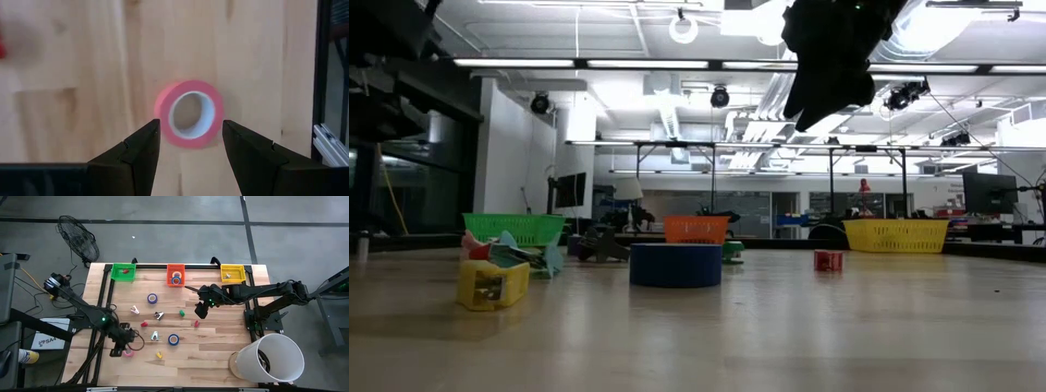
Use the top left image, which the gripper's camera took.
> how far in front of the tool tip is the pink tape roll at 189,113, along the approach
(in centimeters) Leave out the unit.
6.9
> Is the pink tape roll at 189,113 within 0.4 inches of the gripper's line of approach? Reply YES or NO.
NO
